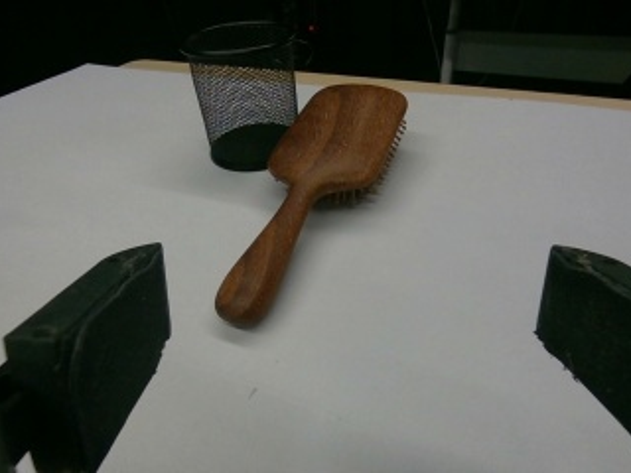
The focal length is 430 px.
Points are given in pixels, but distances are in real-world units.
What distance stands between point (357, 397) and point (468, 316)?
0.249ft

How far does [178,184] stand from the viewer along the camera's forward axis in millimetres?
353

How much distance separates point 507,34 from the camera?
5.006 feet

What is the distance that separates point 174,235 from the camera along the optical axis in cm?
29.8

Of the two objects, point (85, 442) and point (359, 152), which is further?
point (359, 152)

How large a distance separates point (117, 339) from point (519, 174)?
0.331m

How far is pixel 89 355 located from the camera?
2.52 inches

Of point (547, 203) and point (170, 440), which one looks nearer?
point (170, 440)

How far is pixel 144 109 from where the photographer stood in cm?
49.2

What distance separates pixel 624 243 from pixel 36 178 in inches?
17.94

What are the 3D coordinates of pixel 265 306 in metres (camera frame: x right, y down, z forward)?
(-0.026, 0.036, 0.221)

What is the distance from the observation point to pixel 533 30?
4.962 ft

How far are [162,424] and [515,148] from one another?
0.336 metres

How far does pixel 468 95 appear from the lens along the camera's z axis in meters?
0.461

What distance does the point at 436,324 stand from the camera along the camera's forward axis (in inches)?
8.81

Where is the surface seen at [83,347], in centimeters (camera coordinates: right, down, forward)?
(-3.4, 1.6, 6.2)

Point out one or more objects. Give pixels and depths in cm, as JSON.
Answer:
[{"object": "cup", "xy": [247, 93], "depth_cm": 31.9}, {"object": "brush", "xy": [322, 166], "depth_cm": 28.4}]

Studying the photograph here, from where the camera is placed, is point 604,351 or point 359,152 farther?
point 359,152
